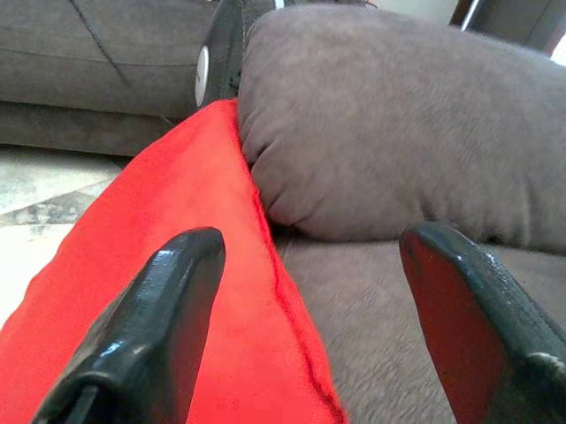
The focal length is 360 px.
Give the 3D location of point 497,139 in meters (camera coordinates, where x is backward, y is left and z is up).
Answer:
(-0.276, -0.169, 0.056)

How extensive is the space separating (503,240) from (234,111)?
0.270 m

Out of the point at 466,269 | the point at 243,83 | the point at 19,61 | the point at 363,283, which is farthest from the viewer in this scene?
the point at 19,61

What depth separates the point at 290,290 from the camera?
0.197 meters

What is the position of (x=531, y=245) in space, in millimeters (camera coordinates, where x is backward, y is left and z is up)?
(-293, -208, -29)

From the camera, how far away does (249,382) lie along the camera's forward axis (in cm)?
14.5

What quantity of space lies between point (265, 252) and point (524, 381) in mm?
160

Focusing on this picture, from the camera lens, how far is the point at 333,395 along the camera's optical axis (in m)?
0.149

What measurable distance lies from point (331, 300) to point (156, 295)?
16.8cm

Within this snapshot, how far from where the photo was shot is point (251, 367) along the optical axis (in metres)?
0.151

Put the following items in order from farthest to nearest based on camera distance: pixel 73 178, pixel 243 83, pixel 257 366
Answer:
pixel 73 178
pixel 243 83
pixel 257 366

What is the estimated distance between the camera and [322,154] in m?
0.247

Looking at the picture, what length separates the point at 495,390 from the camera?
6.3 centimetres

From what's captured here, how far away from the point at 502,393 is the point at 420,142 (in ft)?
0.734

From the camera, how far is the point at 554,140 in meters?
0.290

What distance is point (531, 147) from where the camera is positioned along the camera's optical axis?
28.3cm

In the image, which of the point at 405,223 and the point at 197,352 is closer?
the point at 197,352

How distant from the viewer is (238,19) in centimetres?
50.5

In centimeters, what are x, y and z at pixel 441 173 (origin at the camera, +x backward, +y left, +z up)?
(-26.3, -11.9, 2.7)

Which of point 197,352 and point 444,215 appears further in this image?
point 444,215

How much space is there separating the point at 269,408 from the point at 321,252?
0.134 meters

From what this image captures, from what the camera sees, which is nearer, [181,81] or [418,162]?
[418,162]

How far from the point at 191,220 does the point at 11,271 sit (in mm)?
664
